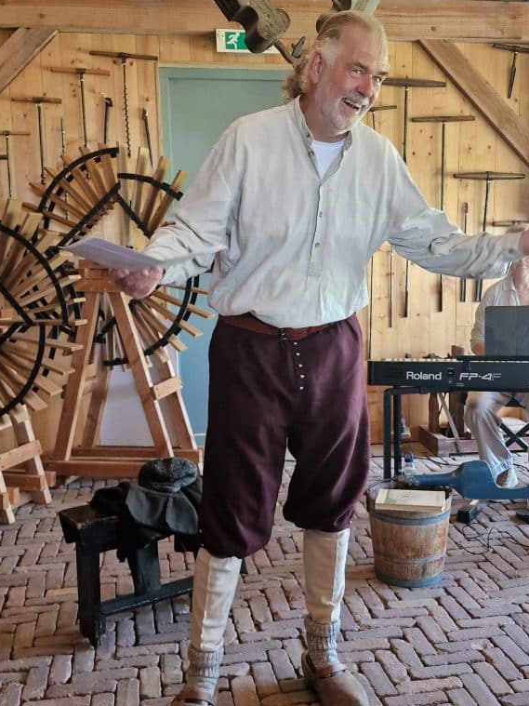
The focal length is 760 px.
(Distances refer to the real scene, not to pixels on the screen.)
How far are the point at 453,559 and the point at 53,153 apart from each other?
3411 mm

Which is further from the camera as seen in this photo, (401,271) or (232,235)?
(401,271)

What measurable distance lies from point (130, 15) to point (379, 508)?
343cm

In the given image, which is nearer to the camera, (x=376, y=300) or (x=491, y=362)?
(x=491, y=362)

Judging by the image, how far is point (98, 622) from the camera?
8.48ft

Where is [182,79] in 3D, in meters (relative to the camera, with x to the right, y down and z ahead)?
(-0.53, -1.76, 4.89)

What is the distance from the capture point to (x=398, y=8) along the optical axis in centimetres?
489

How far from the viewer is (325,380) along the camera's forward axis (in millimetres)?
2009

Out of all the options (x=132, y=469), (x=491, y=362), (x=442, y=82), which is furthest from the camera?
(x=442, y=82)

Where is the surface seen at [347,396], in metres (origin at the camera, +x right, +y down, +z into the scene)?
(0.23, 0.12, 2.05)

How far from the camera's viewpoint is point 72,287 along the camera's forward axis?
14.5 ft

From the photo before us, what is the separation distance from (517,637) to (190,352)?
3050 millimetres

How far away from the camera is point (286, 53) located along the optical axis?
10.4ft

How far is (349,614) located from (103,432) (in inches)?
98.4

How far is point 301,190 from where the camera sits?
1945 millimetres

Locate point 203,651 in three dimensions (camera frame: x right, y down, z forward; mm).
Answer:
(-167, 814, 2076)

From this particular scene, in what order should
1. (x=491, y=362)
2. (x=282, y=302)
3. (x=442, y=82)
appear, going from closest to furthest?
(x=282, y=302)
(x=491, y=362)
(x=442, y=82)

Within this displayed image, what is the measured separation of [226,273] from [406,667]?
1.39 m

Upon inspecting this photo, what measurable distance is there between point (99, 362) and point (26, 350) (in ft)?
1.68

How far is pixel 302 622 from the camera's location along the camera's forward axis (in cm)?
272

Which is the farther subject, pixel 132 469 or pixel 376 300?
pixel 376 300

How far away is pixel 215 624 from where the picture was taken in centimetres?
207

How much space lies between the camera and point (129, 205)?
13.9 feet
